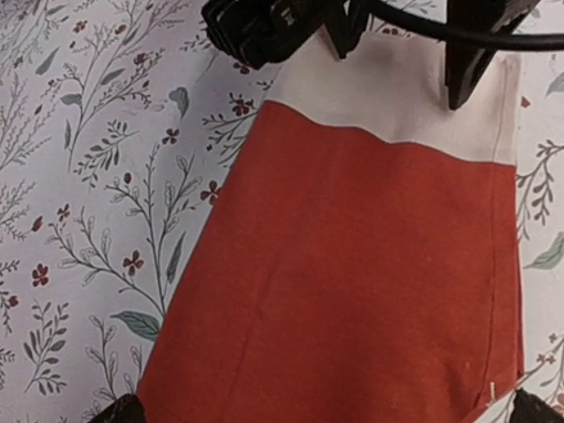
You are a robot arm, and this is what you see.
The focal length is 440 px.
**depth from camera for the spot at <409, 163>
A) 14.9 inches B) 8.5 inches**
B) 8.5 inches

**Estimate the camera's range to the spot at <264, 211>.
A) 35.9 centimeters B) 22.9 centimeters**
B) 22.9 centimeters

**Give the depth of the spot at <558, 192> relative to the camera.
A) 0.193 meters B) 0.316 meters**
A) 0.193 meters

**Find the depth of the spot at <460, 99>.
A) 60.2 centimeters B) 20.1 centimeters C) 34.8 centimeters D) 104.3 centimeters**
B) 20.1 centimeters

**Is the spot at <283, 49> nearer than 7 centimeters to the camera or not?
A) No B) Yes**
A) No

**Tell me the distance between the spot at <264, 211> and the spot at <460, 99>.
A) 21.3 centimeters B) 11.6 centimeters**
B) 11.6 centimeters

